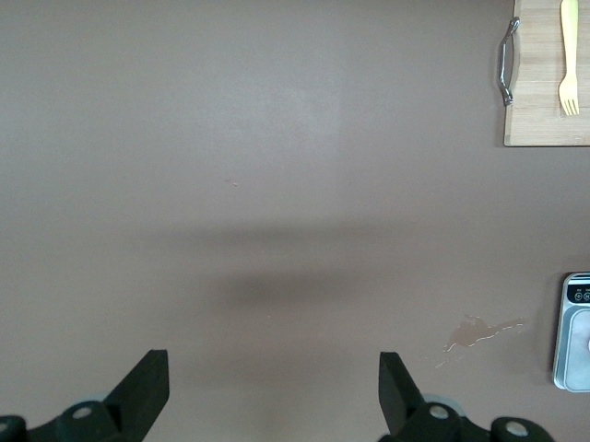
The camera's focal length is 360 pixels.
[request] In three-dimensional space, how far apart are the spot at 220,44 and the spot at 123,356?
[reply] 0.505 meters
[request] Estimate the distance from the camera to the spot at 467,371.
[reply] 0.603 meters
[request] The spot at 203,307 — depth?
[reply] 0.566 meters
[request] I'd like to know which is nearer the camera: the spot at 123,356 or the spot at 220,44.
[reply] The spot at 220,44
[request] I'd like the distance from the camera to the spot at 376,371.
[reply] 0.597 meters
[request] please estimate depth for the spot at 324,203
[reply] 0.542 meters
